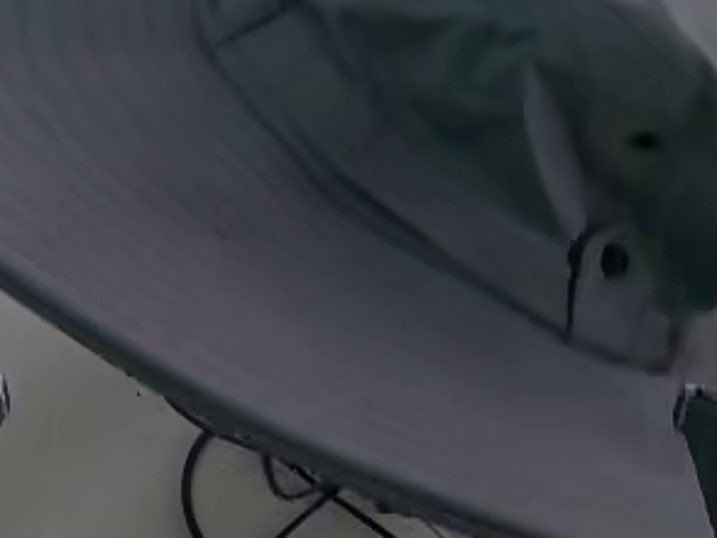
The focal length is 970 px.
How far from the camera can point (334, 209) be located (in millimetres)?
227

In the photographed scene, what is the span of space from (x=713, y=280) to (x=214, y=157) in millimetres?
116

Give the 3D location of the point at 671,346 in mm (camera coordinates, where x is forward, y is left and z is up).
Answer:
(237, -72, -18)

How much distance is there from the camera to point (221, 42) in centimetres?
25.1

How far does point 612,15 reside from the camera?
0.214 metres

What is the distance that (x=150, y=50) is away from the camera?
240mm

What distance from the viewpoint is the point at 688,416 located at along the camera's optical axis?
0.111 meters

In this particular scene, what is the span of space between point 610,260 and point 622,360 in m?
0.023

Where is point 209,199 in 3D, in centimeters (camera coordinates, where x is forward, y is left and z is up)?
(20.2, 3.1, 1.5)

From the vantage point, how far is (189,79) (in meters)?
0.239

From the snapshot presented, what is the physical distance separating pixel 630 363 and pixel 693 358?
1.00 inches

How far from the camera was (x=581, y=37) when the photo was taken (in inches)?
8.46

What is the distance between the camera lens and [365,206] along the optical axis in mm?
229

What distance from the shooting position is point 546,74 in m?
0.217

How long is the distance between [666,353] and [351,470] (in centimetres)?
12.3

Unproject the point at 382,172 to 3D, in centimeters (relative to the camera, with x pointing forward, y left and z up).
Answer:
(23.2, -0.5, 2.2)
